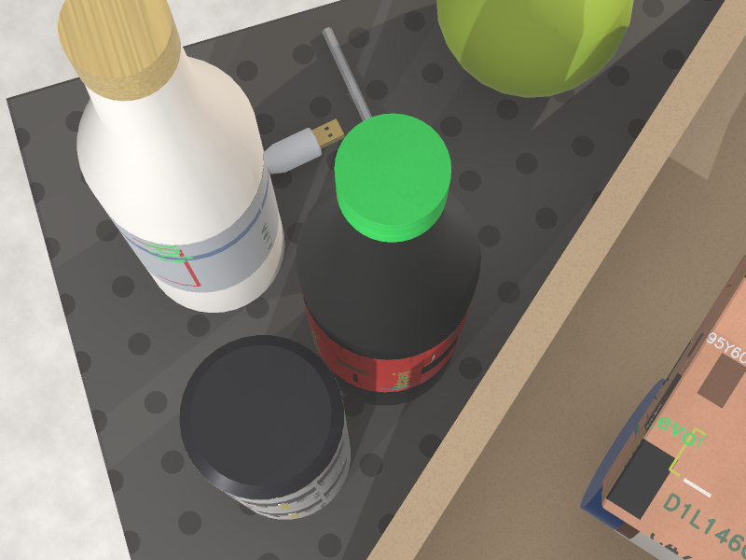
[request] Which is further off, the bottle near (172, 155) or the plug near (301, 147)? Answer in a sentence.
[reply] Of the bottle near (172, 155) and the plug near (301, 147), the one sitting further away is the plug.
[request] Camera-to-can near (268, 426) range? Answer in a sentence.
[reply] From the lens, the can near (268, 426) is about 0.425 metres away.
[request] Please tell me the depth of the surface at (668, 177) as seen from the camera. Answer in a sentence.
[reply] The distance from the camera to the surface at (668, 177) comes out to 0.580 metres.
